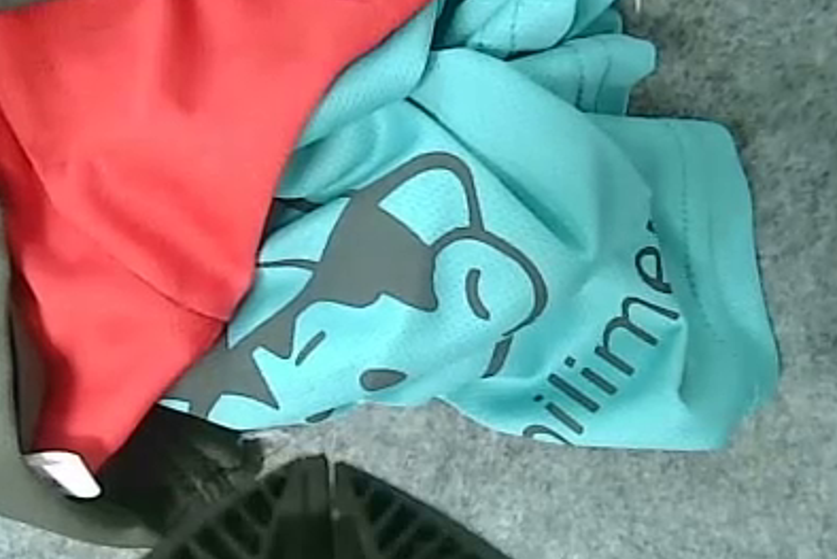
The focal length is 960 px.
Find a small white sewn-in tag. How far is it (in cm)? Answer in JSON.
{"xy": [62, 466], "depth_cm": 20.9}
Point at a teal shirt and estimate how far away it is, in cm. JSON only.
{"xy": [515, 251], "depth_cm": 19.5}
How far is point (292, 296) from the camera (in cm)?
21.3
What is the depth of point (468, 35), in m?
0.20
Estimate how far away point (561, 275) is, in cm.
19.6
